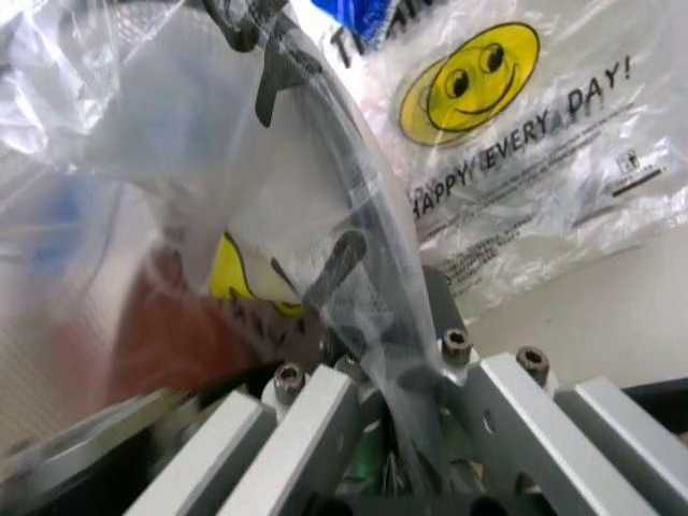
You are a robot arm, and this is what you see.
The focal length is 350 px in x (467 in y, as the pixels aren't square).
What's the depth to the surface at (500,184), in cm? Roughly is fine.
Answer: 34
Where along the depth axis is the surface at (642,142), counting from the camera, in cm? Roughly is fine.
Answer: 31
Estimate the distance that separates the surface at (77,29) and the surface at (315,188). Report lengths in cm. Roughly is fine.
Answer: 10
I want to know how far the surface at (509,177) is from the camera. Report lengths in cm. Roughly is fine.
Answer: 34
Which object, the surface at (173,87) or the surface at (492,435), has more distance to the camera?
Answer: surface at (173,87)
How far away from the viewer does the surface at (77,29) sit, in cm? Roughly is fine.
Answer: 12
